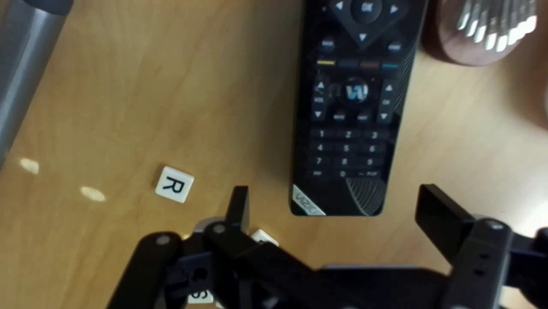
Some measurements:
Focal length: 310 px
Find the distance between the grained wooden desk located at x=115, y=128 and the camera. In m, please. Just the number.
=> 0.178
Depth of the spot at x=352, y=95 from the viewer in m? Just the number.
=> 0.146
How far away does the spot at x=125, y=216 sit from the point where this was shot in m? Just the number.
=> 0.201
For the spot at x=254, y=255 and the spot at x=27, y=152, which is farther from the camera?
=> spot at x=27, y=152
Estimate the camera's range to the spot at x=262, y=172. In m, please. Just the number.
=> 0.195
Depth to the spot at x=60, y=256, please. In m, please. Just the number.
=> 0.211
Estimate depth: the spot at x=257, y=151. In m, please. Just the number.
=> 0.189
Next, the distance between the spot at x=125, y=216 and the grained wooden desk located at x=115, y=128. In m, please. Just the number.
=> 0.059
